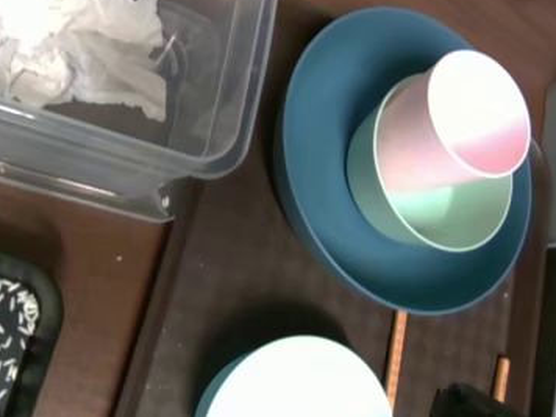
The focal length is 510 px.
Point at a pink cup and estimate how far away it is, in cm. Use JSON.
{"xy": [455, 121], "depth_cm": 30.7}
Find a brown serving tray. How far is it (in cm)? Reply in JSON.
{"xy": [247, 292], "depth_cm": 32.0}
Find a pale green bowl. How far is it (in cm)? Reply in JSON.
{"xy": [449, 217], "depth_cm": 34.3}
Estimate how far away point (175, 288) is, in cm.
30.4
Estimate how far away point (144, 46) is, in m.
0.29
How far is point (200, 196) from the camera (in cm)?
31.7
